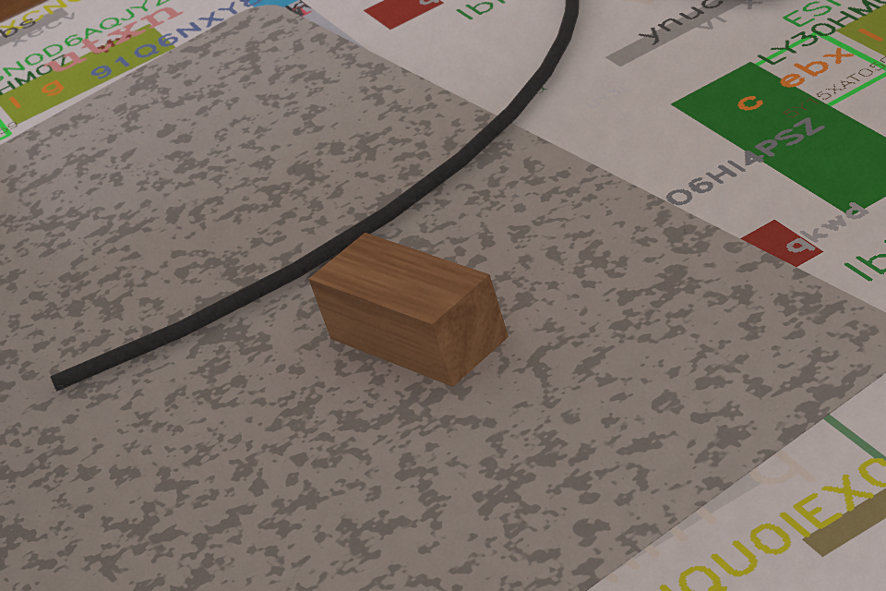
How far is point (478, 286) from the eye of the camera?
57.2 centimetres

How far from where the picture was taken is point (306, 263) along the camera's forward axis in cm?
63.9

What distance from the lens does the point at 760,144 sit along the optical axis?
0.635 meters

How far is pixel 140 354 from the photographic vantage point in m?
0.627

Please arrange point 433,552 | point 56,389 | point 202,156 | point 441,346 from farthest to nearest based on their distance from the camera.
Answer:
point 202,156, point 56,389, point 441,346, point 433,552

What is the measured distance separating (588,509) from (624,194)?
143 mm

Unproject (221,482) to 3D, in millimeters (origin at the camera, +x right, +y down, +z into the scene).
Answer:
(-63, 53, 568)

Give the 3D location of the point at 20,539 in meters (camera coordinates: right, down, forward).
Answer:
(-0.120, 0.070, 0.571)

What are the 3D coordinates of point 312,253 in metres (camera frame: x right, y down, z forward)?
(-0.042, -0.013, 0.641)

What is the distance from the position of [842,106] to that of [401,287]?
162mm

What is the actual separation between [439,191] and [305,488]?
0.142 m

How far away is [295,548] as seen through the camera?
53.7cm

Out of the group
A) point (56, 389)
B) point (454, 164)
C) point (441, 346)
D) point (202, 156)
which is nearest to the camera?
point (441, 346)

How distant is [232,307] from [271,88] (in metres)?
0.142

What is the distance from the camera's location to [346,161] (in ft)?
2.270

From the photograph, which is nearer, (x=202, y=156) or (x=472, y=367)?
(x=472, y=367)

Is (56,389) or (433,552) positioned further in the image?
(56,389)

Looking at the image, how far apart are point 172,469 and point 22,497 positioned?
0.046 m

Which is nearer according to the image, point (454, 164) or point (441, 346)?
point (441, 346)

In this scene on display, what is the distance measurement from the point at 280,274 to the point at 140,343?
49 millimetres

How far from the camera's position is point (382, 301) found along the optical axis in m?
0.577

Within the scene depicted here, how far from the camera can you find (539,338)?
1.912 feet

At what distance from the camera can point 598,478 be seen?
528mm
